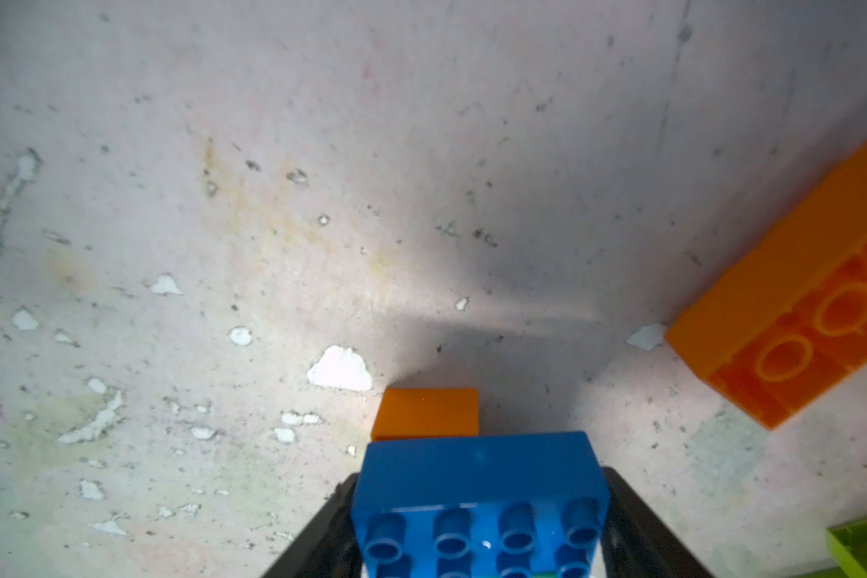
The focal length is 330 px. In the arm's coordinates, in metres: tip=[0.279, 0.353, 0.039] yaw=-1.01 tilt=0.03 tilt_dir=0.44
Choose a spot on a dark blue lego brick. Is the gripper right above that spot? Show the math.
Dark blue lego brick: pixel (464, 507)
Spot straight below the gripper: (475, 482)
Offset right in the picture: about -0.003 m
Offset up in the picture: about 0.011 m (measured in the arm's xy plane; from this camera angle, the point appears below the landing spot)
Picture right, in the arm's axes = (cos(yaw), sin(yaw)) = (cos(-1.01), sin(-1.01)) = (0.532, -0.847)
Picture up, in the arm's axes = (-sin(yaw), cos(yaw)) = (0.847, 0.532)
Move = offset right * picture right + offset up * picture up = -0.003 * (0.532, -0.847) + 0.011 * (0.847, 0.532) = (0.008, 0.008) m
New position = tip + move = (0.279, 0.353) + (0.008, 0.008) = (0.287, 0.361) m
Length of the move = sqrt(0.008^2 + 0.008^2) = 0.011 m
Lined up (within 0.02 m)? 0.011 < 0.02, so yes
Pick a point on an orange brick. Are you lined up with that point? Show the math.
Orange brick: pixel (415, 412)
Spot straight below the gripper: (475, 482)
Offset right in the picture: about -0.019 m
Offset up in the picture: about 0.009 m
Picture right, in the arm's axes = (cos(yaw), sin(yaw)) = (cos(-1.01), sin(-1.01)) = (0.532, -0.847)
Picture up, in the arm's axes = (-sin(yaw), cos(yaw)) = (0.847, 0.532)
Move = offset right * picture right + offset up * picture up = -0.019 * (0.532, -0.847) + 0.009 * (0.847, 0.532) = (-0.002, 0.021) m
New position = tip + move = (0.279, 0.353) + (-0.002, 0.021) = (0.277, 0.374) m
Length of the move = sqrt((-0.002)^2 + 0.021^2) = 0.021 m
Lined up (within 0.02 m)? 0.021 >= 0.02, so no
